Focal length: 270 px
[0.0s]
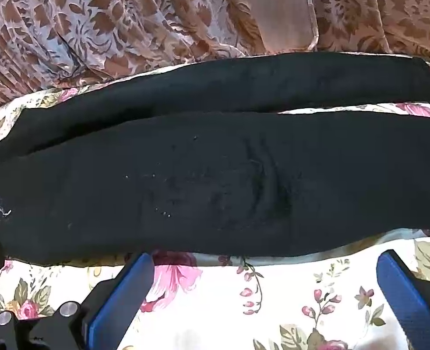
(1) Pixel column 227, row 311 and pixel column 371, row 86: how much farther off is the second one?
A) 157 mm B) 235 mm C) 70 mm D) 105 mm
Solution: A) 157 mm
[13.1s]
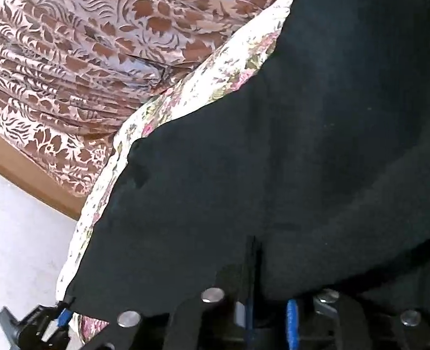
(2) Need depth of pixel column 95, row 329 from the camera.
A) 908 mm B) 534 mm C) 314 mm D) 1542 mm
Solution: C) 314 mm
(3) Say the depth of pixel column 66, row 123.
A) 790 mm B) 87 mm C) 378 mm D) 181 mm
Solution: A) 790 mm
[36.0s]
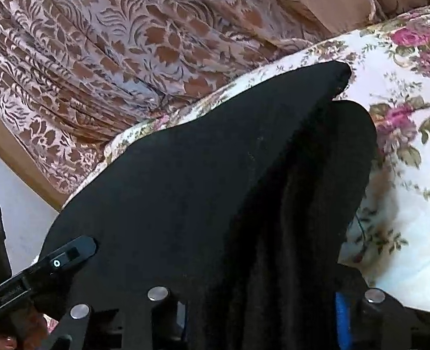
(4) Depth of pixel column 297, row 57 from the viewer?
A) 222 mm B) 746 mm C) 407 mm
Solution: C) 407 mm
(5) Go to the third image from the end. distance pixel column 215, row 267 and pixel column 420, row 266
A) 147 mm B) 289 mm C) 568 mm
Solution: A) 147 mm
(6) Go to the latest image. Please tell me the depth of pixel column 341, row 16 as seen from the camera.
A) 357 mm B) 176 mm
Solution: A) 357 mm
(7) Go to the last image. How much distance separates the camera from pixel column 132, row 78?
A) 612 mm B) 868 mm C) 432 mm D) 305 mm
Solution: A) 612 mm
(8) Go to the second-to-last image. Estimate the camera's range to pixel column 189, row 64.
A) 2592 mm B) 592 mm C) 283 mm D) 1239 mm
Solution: B) 592 mm
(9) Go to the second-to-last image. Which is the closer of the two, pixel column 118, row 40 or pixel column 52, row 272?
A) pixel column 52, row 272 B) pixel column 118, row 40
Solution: B) pixel column 118, row 40
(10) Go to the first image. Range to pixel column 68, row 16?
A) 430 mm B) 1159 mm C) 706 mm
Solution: A) 430 mm
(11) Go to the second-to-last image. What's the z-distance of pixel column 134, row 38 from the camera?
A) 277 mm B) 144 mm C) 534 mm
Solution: C) 534 mm
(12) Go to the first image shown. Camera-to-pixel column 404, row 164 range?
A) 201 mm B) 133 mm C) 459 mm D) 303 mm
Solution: A) 201 mm
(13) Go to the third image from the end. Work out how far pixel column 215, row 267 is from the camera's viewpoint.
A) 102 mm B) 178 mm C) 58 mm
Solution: B) 178 mm
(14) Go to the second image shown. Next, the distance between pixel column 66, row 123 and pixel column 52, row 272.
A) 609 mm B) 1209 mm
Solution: B) 1209 mm
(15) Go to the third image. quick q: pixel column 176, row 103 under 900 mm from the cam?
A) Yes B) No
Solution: A) Yes
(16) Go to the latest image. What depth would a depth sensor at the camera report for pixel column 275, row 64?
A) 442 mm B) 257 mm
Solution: A) 442 mm
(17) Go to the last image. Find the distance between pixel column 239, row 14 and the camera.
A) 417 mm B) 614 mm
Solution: A) 417 mm
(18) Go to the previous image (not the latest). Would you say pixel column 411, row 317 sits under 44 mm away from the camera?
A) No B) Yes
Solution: A) No
